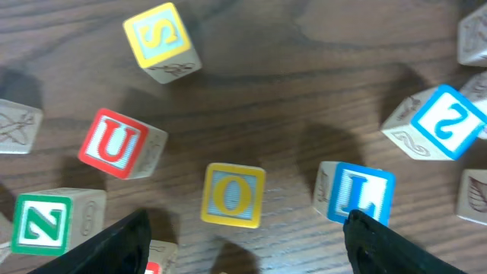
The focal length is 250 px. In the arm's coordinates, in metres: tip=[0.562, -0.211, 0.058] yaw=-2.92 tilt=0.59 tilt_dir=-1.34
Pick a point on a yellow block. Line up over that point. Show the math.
Yellow block: pixel (233, 182)
Going straight down, the gripper lands at: (243, 212)
Error right in the picture ≈ -0.005 m
Error up in the picture ≈ 0.015 m
Picture right, in the arm's axes = (cos(yaw), sin(yaw)) = (cos(-2.92), sin(-2.92)) = (-0.976, -0.220)
Picture up, in the arm's axes = (-sin(yaw), cos(yaw)) = (0.220, -0.976)
Move = error right × picture right + error up × picture up = -0.005 × (-0.976, -0.220) + 0.015 × (0.220, -0.976) = (0.008, -0.014) m
New position = tip + move = (0.562, -0.211) + (0.008, -0.014) = (0.570, -0.225) m
Distance to move = √(0.008² + (-0.014)²) = 0.016 m
Already lined up (within 0.02 m)? 0.016 < 0.02, so yes
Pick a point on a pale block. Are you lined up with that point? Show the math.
Pale block: pixel (20, 117)
Going straight down, the gripper lands at: (243, 212)
Error right in the picture ≈ -0.135 m
Error up in the picture ≈ 0.051 m
Picture right, in the arm's axes = (cos(yaw), sin(yaw)) = (cos(-2.92), sin(-2.92)) = (-0.976, -0.220)
Picture up, in the arm's axes = (-sin(yaw), cos(yaw)) = (0.220, -0.976)
Move = error right × picture right + error up × picture up = -0.135 × (-0.976, -0.220) + 0.051 × (0.220, -0.976) = (0.143, -0.020) m
New position = tip + move = (0.562, -0.211) + (0.143, -0.020) = (0.705, -0.231) m
Distance to move = √(0.143² + (-0.020)²) = 0.144 m
Lined up (within 0.02 m)? 0.144 ≥ 0.02, so no
